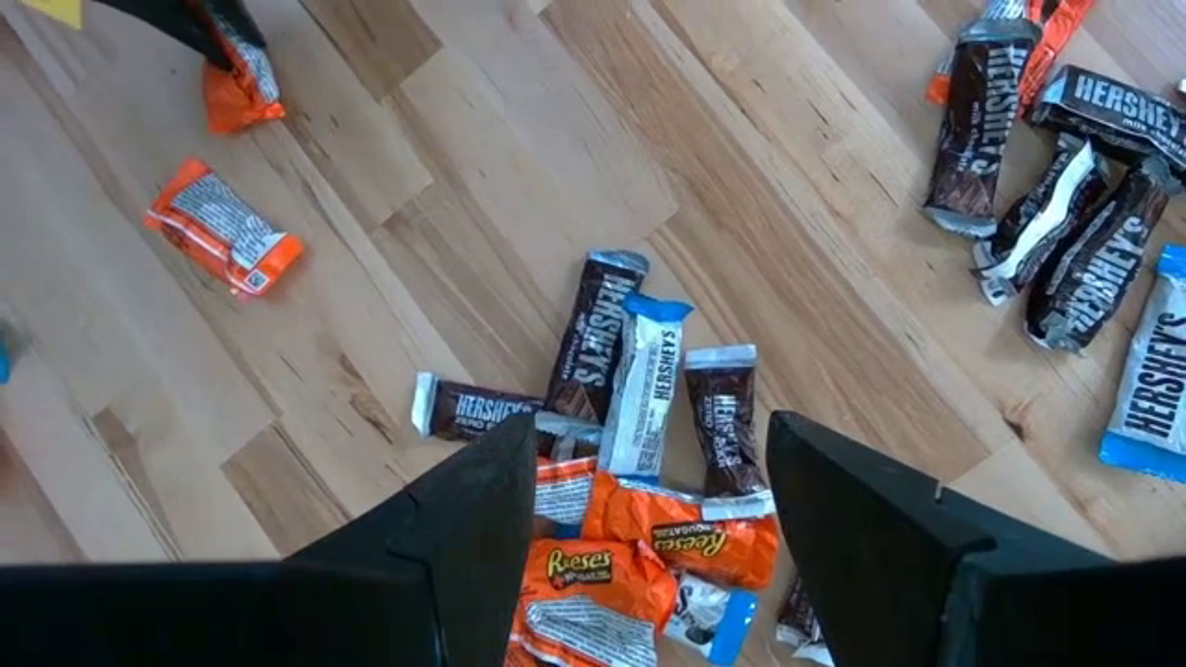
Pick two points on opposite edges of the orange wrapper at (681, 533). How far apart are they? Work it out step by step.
True size ≈ 8.4 cm
Edge pixels: (588, 509), (774, 557)
Size in the image = √((774 − 588)² + (557 − 509)²) = 192 px
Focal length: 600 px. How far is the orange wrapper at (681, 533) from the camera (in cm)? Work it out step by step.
Depth = focal length × true size ÷ size in the image = 600 × 8.4 ÷ 192 = 26.2 cm
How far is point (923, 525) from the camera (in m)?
0.065
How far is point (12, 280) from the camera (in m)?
0.320
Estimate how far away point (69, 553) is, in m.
0.311
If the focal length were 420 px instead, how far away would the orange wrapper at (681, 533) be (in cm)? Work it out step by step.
Depth = focal length × true size ÷ size in the image = 420 × 8.4 ÷ 192 = 18.4 cm
